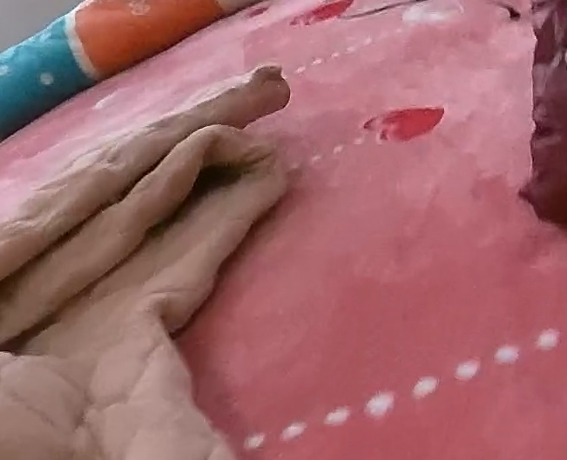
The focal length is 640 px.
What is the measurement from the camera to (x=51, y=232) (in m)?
0.31

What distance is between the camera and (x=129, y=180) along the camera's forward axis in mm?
337

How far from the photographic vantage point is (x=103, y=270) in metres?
0.31

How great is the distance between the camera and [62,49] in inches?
35.09

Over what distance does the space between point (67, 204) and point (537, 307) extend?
0.23 metres

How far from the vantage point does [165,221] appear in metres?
0.34

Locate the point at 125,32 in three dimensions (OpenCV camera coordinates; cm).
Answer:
(-21.5, -29.4, 88.4)

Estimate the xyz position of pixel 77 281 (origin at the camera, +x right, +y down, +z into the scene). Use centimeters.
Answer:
(-10.1, 2.4, 30.2)

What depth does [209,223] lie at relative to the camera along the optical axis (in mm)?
323

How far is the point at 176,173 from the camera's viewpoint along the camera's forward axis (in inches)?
12.96

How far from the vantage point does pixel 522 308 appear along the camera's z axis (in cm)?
21.9

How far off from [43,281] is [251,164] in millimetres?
130

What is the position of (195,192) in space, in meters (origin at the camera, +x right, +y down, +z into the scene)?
(-0.048, -0.021, 0.351)

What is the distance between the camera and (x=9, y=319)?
0.29 metres
